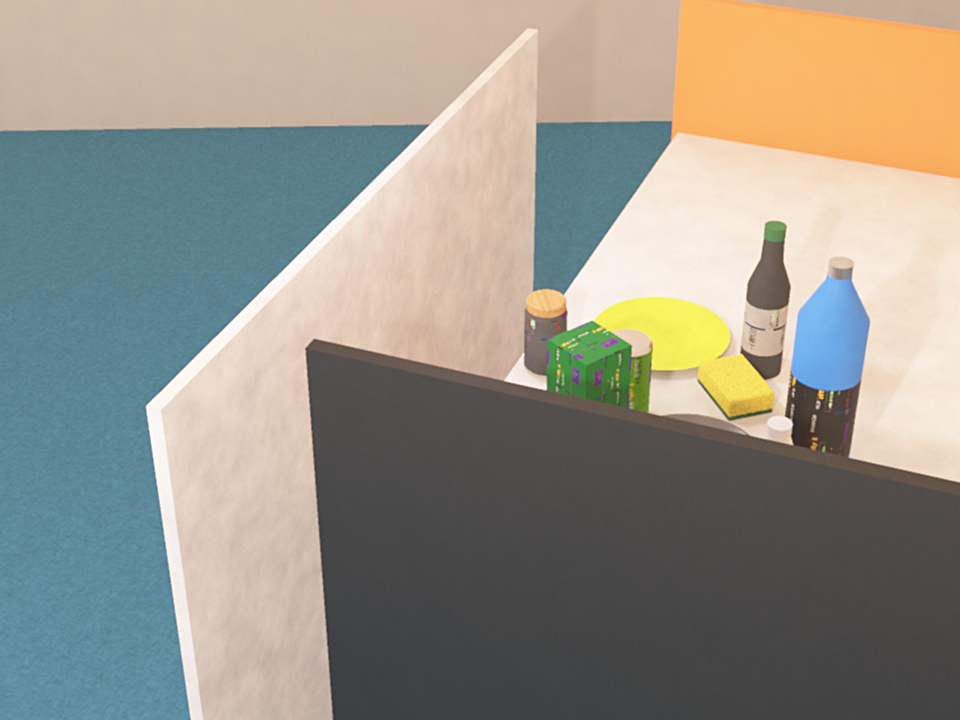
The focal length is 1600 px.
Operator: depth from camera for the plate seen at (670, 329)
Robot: 2.36 m
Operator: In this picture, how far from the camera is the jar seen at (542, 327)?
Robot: 2.22 m
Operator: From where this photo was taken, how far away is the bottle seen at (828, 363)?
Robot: 1.94 m
